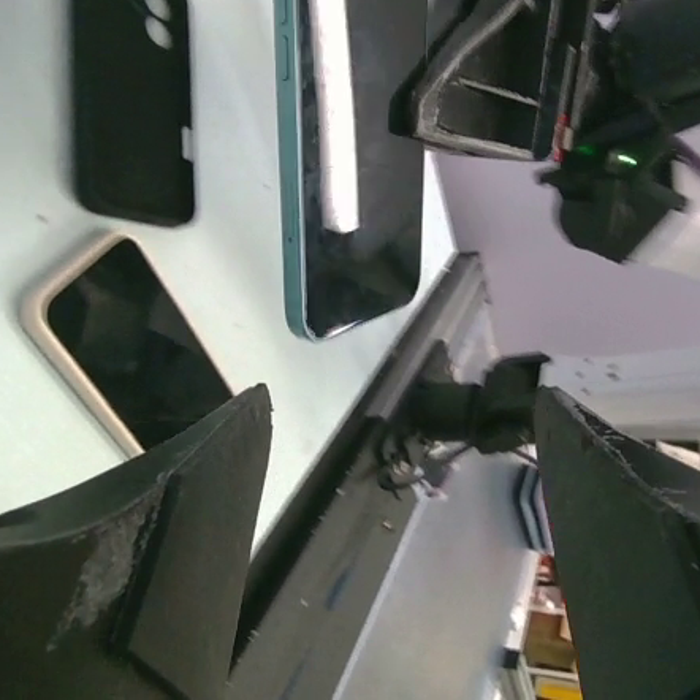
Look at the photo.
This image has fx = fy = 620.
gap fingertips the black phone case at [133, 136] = 10.6 inches
